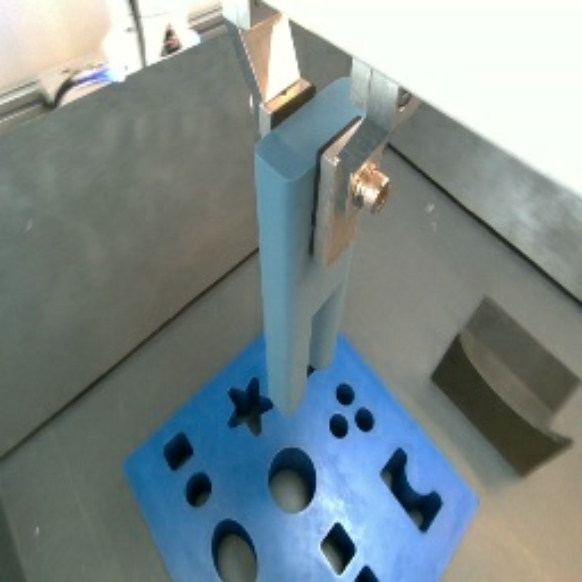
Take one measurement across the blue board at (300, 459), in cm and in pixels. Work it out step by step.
True span ≈ 29.2 cm
Edge pixels: (128, 459), (444, 459)
Span in the image = 444 − 128 = 316 px
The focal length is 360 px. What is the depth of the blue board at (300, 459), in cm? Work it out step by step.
Distance from the camera = focal length × true span ÷ span in the image = 360 × 29.2 ÷ 316 = 33.3 cm
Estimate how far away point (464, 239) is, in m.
0.536
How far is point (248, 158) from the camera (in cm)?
48.5
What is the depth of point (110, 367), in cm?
40.6
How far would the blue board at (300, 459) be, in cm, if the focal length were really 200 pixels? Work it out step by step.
Distance from the camera = focal length × true span ÷ span in the image = 200 × 29.2 ÷ 316 = 18.5 cm
